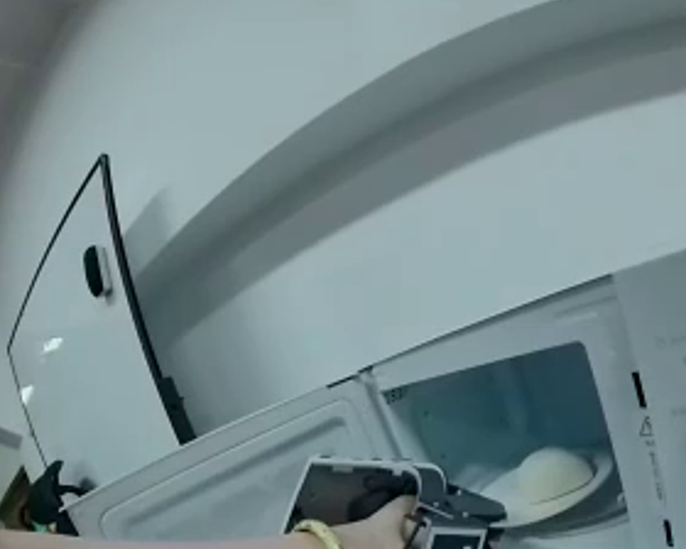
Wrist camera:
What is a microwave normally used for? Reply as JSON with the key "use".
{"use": "heating or cooking food"}
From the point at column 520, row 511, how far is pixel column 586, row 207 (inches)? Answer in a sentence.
It comes to 22.4 in.
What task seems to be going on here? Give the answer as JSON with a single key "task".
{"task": "putting an item into a microwave or taking it out"}
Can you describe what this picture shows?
A tilted view shows a hand with a yellow bracelet holding a dark and grey device in front of an open white microwave with a pale rounded item inside, beside a white wall and a white panel with a dark edge.
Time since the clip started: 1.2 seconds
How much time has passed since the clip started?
1.2 seconds
